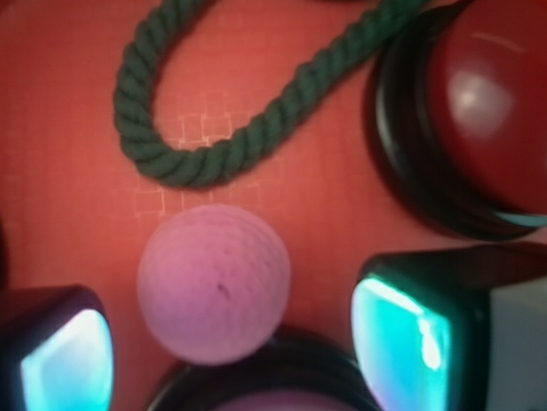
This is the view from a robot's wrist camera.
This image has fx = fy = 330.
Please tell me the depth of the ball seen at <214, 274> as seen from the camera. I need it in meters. 0.076 meters
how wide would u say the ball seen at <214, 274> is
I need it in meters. 0.038 meters
